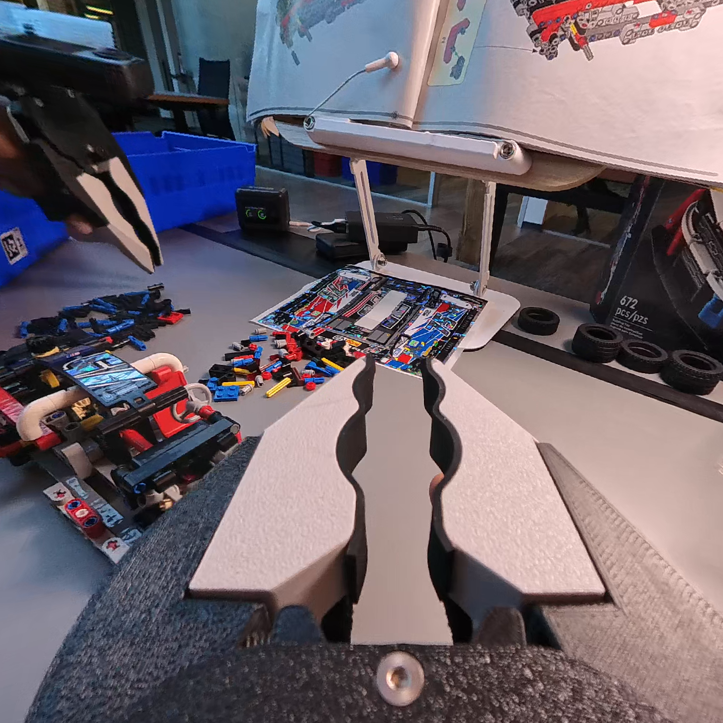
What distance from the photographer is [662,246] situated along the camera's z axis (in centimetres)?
35.5

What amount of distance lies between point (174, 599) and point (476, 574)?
0.048 m

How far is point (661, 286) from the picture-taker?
364 millimetres

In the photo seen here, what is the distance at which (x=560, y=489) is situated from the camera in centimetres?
7.5

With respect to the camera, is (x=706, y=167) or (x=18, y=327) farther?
(x=18, y=327)

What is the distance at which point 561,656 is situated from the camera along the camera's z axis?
46 mm

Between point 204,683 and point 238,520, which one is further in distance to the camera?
point 238,520

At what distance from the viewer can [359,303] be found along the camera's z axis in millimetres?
448

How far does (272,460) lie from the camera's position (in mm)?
89

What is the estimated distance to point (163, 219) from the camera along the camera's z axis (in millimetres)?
656

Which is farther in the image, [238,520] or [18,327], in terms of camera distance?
[18,327]

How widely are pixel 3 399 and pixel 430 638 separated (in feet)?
0.818

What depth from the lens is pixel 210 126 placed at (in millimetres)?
3690

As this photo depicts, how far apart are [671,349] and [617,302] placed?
0.070m

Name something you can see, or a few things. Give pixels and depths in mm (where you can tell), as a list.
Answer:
- sticker sheet (379, 308): 438 mm
- part-built car (89, 412)
- instruction booklet (570, 50): 290 mm

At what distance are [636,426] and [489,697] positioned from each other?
1.030ft

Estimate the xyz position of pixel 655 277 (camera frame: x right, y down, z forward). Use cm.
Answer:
(28.4, -7.8, 36.6)

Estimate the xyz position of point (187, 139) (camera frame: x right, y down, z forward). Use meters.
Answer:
(-0.318, -0.409, 0.840)
